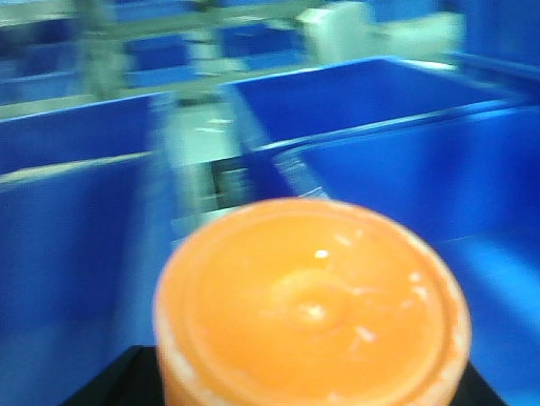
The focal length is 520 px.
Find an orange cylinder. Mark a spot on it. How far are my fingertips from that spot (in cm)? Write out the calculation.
Where the fingertips would meet: pixel (284, 358), depth ≈ 12.0 cm
Orange cylinder: pixel (311, 317), depth ≈ 8.6 cm
Ahead = object depth - fingertip depth = 8.6 - 12.0 = -3.4 cm
Right of the fingertips ≈ 0.4 cm
Down from the fingertips ≈ -1.5 cm
Total distance = sqrt(ahead^2 + right^2 + down^2) = sqrt((-3.4)^2 + 0.4^2 + (-1.5)^2) = 3.7 cm
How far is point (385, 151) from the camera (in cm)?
61.2
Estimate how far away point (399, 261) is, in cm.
9.5
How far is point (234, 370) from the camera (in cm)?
7.8
